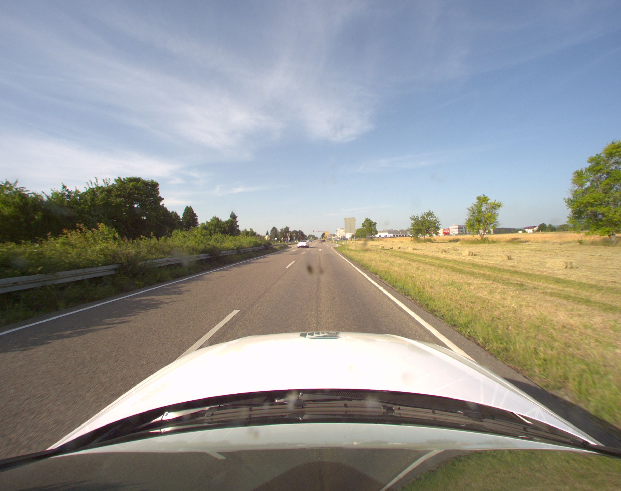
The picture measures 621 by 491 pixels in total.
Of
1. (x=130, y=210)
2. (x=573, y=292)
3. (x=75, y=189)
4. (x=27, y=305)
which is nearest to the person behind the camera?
(x=27, y=305)

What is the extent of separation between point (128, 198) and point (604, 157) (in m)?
50.8

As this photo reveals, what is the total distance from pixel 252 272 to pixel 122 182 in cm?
3443

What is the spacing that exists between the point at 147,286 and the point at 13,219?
24.2 m

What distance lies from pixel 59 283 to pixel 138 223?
108ft

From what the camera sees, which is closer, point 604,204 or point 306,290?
point 306,290

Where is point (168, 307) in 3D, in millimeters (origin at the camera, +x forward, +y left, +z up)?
(5762, 3229, -1388)

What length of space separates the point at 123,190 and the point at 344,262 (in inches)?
1303

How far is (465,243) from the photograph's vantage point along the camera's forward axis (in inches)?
1425

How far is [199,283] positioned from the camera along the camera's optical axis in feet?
29.4

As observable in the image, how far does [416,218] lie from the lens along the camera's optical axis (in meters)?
48.4

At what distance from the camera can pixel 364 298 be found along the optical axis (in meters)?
6.35

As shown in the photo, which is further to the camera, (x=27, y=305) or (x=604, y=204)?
(x=604, y=204)

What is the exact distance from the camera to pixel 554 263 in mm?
11984

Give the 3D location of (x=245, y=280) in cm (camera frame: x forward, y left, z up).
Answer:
(946, 246, -129)

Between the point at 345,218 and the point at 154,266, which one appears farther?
the point at 345,218

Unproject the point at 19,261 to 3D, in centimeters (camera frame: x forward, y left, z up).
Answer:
(586, 665, -36)

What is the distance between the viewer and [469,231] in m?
35.9

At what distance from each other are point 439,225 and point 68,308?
170ft

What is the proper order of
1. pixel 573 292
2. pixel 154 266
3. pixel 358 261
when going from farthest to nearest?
pixel 358 261, pixel 154 266, pixel 573 292

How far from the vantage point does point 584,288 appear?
759 centimetres

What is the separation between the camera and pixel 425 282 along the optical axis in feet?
27.0

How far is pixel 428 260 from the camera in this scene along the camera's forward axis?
17.6m
